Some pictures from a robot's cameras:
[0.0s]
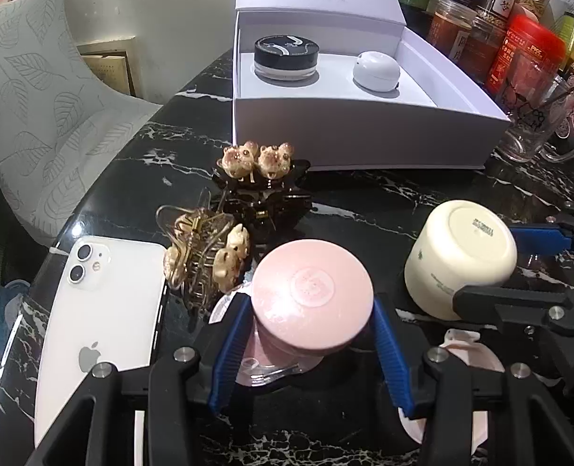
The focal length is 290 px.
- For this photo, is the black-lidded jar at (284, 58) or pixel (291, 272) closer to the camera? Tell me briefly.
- Looks like pixel (291, 272).
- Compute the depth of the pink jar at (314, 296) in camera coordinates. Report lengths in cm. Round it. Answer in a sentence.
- It's about 11 cm away.
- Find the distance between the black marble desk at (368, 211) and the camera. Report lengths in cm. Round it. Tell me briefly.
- Around 19 cm.
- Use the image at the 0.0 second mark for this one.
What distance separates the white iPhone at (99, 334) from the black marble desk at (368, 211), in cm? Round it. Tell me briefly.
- ~18 cm
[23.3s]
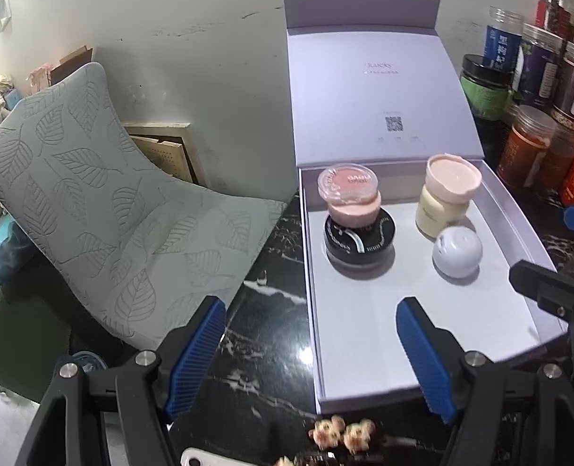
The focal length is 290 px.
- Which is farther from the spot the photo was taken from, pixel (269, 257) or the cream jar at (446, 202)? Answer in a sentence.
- It's pixel (269, 257).
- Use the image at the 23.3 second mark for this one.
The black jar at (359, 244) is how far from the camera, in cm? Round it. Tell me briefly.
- Around 25 cm.
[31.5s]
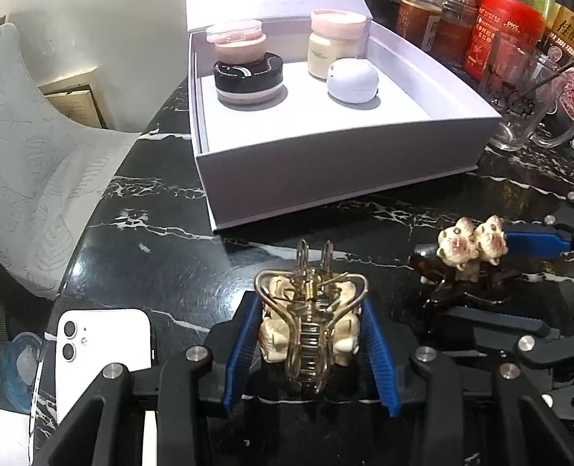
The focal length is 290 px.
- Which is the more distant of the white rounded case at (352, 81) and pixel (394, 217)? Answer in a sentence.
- The white rounded case at (352, 81) is the farther one.
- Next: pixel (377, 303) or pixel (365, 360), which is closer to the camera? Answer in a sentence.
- Pixel (377, 303) is closer.
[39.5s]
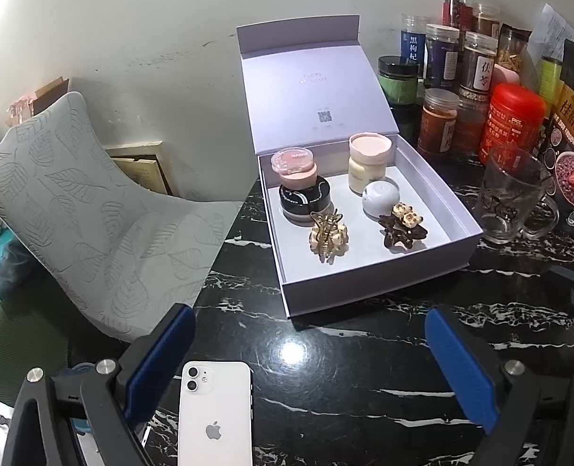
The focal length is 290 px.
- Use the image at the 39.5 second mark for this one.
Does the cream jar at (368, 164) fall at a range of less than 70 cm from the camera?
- Yes
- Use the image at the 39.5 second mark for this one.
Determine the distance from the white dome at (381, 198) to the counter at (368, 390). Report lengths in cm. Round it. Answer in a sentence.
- It comes to 23 cm.
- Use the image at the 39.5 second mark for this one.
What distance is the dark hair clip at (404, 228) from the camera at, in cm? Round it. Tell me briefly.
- Close to 32 cm.
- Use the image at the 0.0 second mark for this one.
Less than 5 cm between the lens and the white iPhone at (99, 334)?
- No
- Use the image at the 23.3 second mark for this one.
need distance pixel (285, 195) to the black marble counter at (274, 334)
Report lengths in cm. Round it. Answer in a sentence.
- I'd say 57 cm.
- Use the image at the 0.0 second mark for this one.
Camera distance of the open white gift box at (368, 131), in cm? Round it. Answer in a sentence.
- I'd say 18 cm.
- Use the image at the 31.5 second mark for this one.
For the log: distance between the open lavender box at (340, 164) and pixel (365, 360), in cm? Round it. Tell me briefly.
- 11 cm or so.
